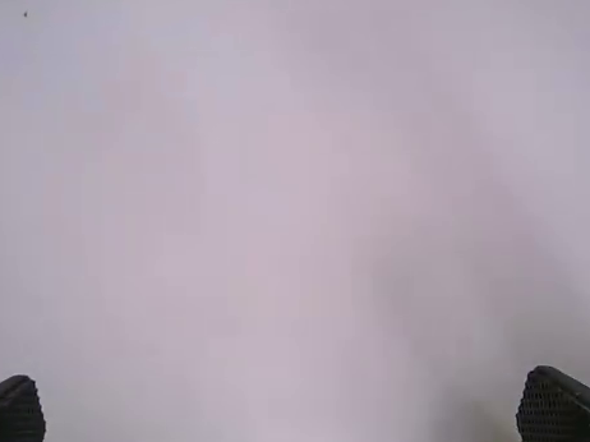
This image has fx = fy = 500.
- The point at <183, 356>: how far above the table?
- It's 0.0 centimetres up.
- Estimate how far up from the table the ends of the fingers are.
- I'd estimate 15.8 centimetres.
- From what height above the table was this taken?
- The camera is at 25.6 centimetres.
